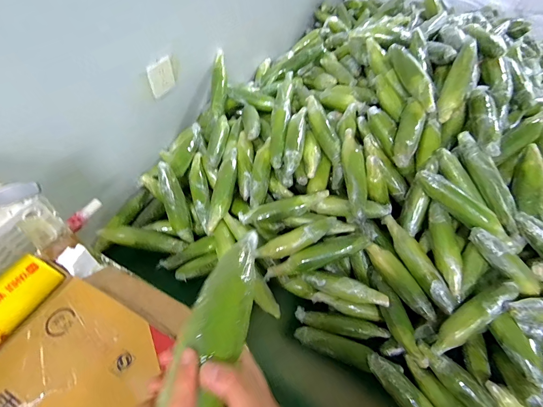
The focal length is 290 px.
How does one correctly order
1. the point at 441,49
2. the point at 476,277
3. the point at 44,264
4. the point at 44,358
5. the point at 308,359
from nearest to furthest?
the point at 44,358, the point at 44,264, the point at 476,277, the point at 308,359, the point at 441,49

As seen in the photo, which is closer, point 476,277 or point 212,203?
point 476,277

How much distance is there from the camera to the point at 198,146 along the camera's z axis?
932mm

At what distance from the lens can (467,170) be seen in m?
0.726

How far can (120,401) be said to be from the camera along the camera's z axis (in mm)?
416

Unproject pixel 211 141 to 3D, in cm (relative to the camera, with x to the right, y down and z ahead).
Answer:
(-19.5, -20.2, 95.7)

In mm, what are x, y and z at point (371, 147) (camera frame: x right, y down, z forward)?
(278, -156, 816)

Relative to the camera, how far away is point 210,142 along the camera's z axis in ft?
3.140

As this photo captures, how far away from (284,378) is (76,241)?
0.571 meters

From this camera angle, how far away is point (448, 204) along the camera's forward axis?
2.277ft

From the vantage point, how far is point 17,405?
1.325 ft

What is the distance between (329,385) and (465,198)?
556mm

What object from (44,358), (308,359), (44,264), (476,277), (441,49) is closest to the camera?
(44,358)

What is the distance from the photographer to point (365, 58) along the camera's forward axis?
37.47 inches

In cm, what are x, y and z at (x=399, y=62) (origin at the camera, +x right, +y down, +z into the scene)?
(36.8, -40.3, 83.8)

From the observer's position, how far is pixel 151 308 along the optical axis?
51.0cm

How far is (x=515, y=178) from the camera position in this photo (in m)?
0.732

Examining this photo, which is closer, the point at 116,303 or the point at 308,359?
the point at 116,303

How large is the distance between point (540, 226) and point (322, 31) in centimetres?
124.5

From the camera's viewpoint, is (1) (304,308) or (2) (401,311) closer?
(2) (401,311)

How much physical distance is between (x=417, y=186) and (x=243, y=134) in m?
0.528

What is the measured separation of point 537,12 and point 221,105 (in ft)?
7.040

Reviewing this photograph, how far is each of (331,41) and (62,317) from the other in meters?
1.361
